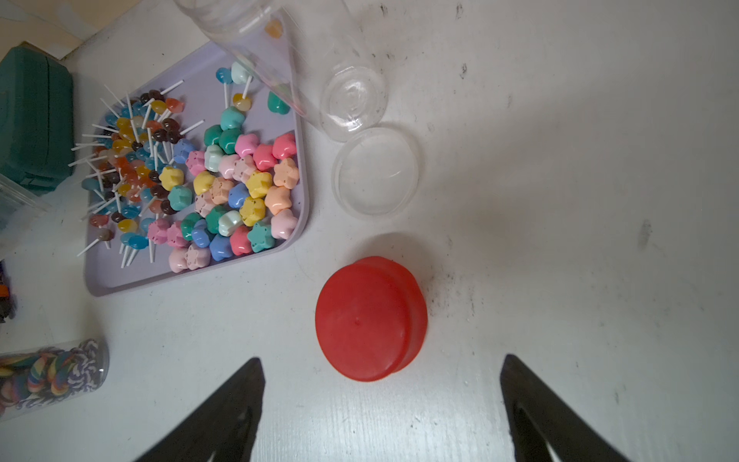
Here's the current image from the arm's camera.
How far laterally do the gripper fingers have to travel to be aligned with the lilac tray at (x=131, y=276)?
Answer:
left by 271 mm
What forward advance puts the fingertips level with the red lid?
Answer:
53 mm
How much lateral travel brings the tool tip in line with the red lid?
Answer:
left by 4 mm
What's the depth to the lilac tray?
Answer:
284 mm
